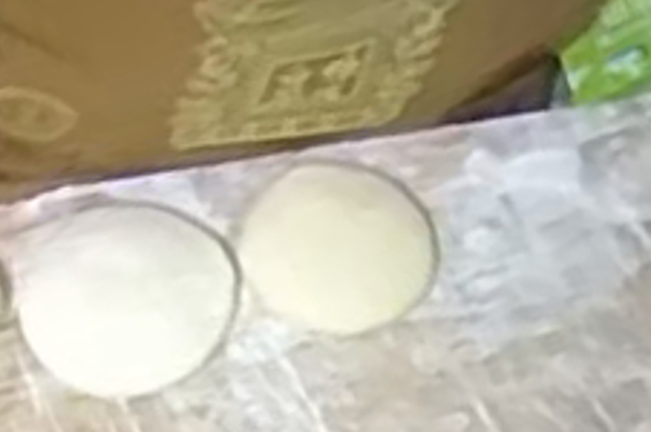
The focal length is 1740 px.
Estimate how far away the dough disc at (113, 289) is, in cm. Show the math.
Edges: (14, 300), (237, 300)
Actual span ≈ 7.4 cm
Span in the image = 237 - 14 = 223 px
Distance from the camera = focal length · actual span / span in the image = 1740 · 7.4 / 223 = 57.7 cm
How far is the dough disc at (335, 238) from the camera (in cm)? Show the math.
Edges: (233, 248), (438, 248)
Actual span ≈ 6.8 cm
Span in the image = 438 - 233 = 205 px
Distance from the camera = focal length · actual span / span in the image = 1740 · 6.8 / 205 = 57.7 cm
